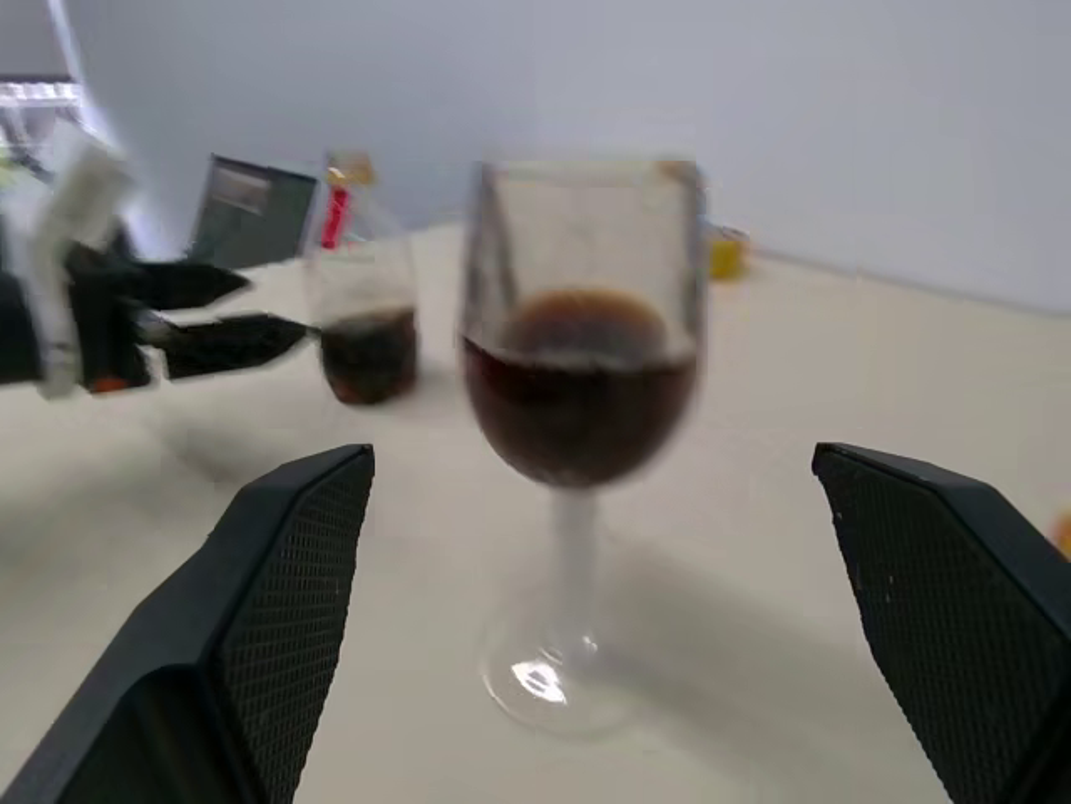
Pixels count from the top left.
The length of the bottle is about 6.0 inches.
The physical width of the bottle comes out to 2.6 inches.
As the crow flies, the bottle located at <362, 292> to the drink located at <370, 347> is 1.4 inches.
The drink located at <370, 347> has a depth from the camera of 16.2 inches.
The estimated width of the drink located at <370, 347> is 2.4 inches.
